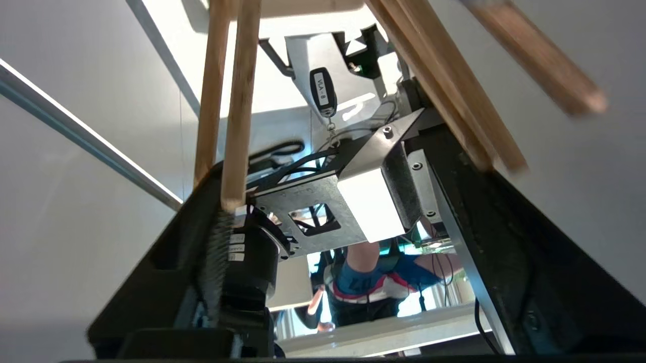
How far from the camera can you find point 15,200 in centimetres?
31.1

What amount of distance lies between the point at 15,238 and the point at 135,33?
547mm

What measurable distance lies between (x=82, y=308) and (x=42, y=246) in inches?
3.51

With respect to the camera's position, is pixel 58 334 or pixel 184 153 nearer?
pixel 58 334

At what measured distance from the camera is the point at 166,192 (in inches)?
27.05

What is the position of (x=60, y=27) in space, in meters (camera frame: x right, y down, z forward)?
(-0.342, -0.207, 0.435)

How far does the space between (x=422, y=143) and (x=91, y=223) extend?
41.7 cm

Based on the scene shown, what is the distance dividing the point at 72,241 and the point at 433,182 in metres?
0.417

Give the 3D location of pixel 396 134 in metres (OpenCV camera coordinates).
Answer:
(0.085, -0.055, 0.361)

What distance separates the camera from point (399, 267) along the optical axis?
58.70 inches

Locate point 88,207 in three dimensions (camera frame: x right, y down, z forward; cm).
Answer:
(-29.3, 3.1, 41.7)

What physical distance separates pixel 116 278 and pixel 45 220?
0.465 ft

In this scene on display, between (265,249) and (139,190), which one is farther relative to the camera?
(139,190)

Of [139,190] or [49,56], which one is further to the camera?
[139,190]

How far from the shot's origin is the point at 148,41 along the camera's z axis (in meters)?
0.759

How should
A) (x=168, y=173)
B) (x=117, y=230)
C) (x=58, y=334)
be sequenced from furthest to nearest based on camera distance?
(x=168, y=173) > (x=117, y=230) > (x=58, y=334)

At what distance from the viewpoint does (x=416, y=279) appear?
1469mm

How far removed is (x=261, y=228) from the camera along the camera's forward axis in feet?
1.371

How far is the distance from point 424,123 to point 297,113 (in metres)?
0.858

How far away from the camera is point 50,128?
37.6 centimetres

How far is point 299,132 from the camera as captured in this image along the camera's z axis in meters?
1.293

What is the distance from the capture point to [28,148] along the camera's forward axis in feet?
1.111

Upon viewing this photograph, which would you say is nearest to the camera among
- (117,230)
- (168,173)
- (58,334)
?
(58,334)
